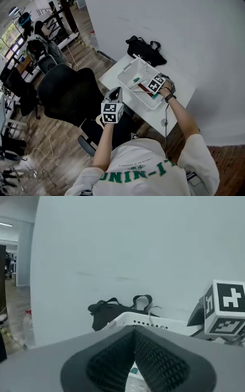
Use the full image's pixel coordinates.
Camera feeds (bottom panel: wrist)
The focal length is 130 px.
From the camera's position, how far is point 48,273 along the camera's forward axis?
3.285 feet

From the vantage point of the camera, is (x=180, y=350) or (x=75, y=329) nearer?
(x=180, y=350)

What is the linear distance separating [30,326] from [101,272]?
46.38 inches

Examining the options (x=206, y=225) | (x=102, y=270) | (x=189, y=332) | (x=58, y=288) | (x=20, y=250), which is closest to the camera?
(x=189, y=332)

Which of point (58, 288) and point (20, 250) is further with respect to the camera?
point (20, 250)

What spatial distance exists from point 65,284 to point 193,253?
89.1 centimetres

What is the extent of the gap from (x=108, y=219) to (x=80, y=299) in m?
0.580

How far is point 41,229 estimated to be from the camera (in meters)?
0.963

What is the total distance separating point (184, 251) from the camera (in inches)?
23.57

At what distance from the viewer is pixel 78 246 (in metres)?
0.831

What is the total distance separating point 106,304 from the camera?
717mm

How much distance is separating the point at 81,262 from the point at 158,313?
1.963 ft

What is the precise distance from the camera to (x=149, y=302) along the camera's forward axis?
693 mm

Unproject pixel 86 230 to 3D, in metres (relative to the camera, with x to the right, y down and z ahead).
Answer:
(-0.257, -0.427, 0.786)

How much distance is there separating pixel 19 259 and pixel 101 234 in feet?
15.169

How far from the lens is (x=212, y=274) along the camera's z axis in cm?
57.1

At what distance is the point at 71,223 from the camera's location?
82.5 centimetres

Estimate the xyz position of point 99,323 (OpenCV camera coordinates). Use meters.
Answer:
(-0.118, 0.155, 0.679)

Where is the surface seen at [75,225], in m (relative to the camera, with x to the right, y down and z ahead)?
(-0.356, -0.485, 0.813)

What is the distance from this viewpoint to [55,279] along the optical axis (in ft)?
3.197

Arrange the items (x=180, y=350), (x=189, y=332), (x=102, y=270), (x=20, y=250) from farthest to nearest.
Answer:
(x=20, y=250) → (x=102, y=270) → (x=189, y=332) → (x=180, y=350)

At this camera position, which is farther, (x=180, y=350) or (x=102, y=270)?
(x=102, y=270)
